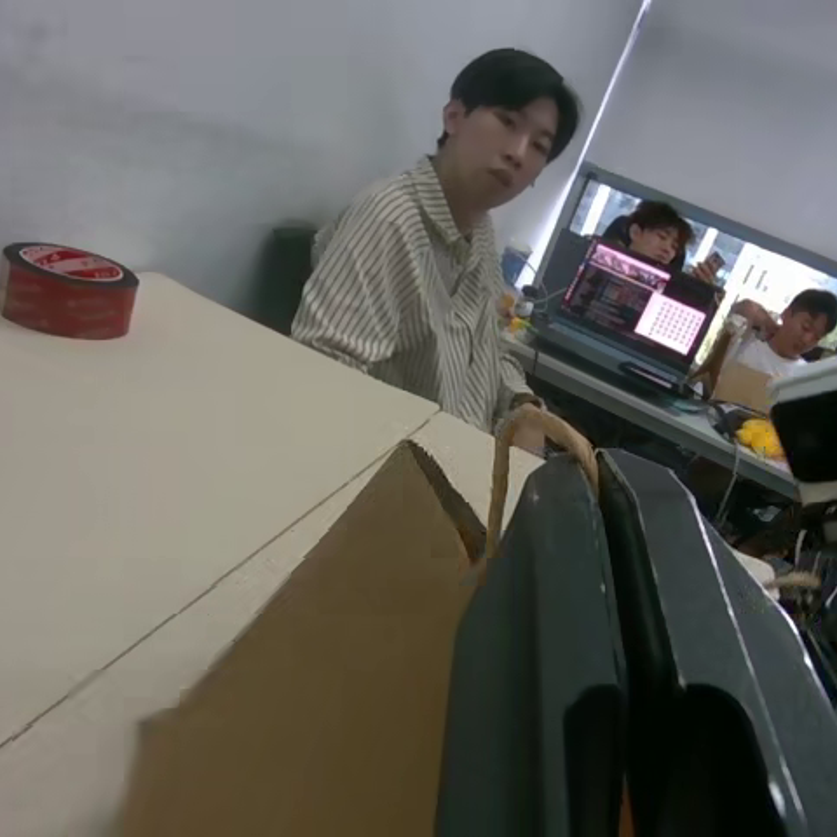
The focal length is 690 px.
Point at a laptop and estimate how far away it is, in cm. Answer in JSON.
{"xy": [632, 314], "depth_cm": 138.3}
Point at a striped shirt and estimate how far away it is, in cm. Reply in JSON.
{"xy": [400, 297], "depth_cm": 92.3}
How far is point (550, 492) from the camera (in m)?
0.077
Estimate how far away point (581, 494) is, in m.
0.077
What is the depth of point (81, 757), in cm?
26.3
